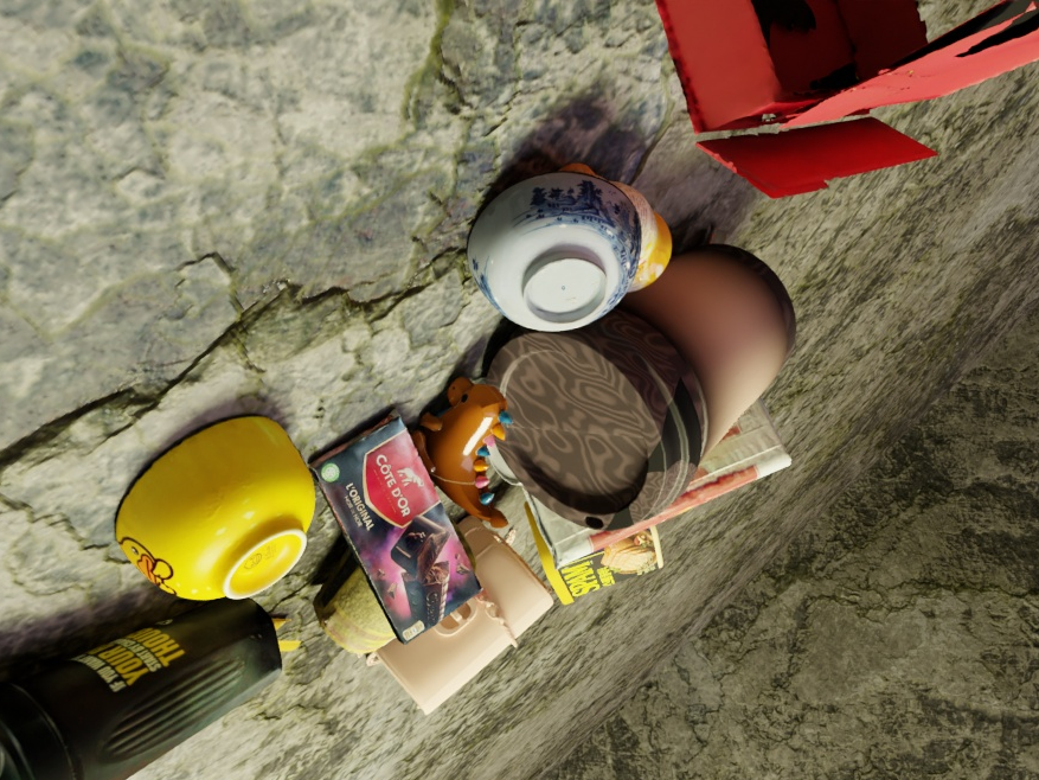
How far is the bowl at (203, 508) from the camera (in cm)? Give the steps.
Endpoints: (117, 508), (316, 508)
Actual size ~ 11.8 cm
Size in pixels = 316 - 117 = 199 px
Focal length ~ 1090 px
Distance from the camera = focal length * actual size / size in pixels = 1090 * 11.8 / 199 = 64.6 cm
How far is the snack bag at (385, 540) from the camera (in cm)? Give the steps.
Endpoints: (354, 437), (442, 619)
Actual size ~ 14.3 cm
Size in pixels = sqrt((442 - 354)**2 + (619 - 437)**2) = 202 px
Distance from the camera = focal length * actual size / size in pixels = 1090 * 14.3 / 202 = 77.2 cm
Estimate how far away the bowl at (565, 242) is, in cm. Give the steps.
Endpoints: (466, 248), (641, 248)
Actual size ~ 10.9 cm
Size in pixels = 641 - 466 = 175 px
Distance from the camera = focal length * actual size / size in pixels = 1090 * 10.9 / 175 = 67.9 cm
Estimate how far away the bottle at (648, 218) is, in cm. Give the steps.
Endpoints: (578, 162), (650, 284)
Actual size ~ 9.4 cm
Size in pixels = sqrt((650 - 578)**2 + (284 - 162)**2) = 142 px
Distance from the camera = focal length * actual size / size in pixels = 1090 * 9.4 / 142 = 72.2 cm
